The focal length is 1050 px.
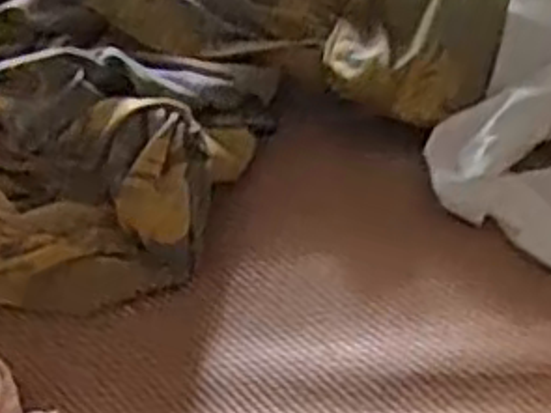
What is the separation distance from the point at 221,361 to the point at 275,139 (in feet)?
0.774

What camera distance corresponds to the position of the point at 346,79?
0.893 meters

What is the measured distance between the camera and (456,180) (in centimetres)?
83.8

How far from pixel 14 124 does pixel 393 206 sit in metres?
0.313

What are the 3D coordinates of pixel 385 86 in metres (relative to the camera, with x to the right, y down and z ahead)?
(0.087, -0.095, 0.893)

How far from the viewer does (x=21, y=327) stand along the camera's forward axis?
0.743 metres

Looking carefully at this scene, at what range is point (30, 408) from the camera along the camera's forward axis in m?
0.691

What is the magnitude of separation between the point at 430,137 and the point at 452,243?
93 mm

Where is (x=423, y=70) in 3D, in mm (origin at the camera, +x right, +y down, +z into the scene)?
(117, -108, 897)

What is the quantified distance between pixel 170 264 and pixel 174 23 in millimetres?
228

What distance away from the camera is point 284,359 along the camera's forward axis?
0.740m

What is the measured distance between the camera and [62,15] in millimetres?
915

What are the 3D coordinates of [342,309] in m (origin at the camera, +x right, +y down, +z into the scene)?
(0.048, 0.076, 0.774)

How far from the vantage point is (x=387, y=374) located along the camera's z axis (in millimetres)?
732

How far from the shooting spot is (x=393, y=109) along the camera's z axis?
2.923 ft

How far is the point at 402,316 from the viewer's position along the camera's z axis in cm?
77.2
